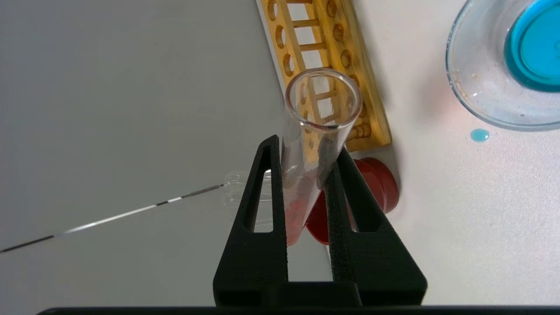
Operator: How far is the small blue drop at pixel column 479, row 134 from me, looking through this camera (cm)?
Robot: 22.0
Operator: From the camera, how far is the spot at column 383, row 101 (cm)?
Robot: 29.9
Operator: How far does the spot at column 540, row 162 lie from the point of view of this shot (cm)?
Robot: 19.0
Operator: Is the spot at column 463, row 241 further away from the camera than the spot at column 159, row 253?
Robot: no
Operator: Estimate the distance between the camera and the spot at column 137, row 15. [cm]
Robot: 42.6
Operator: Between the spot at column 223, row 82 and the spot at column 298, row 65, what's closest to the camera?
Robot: spot at column 298, row 65
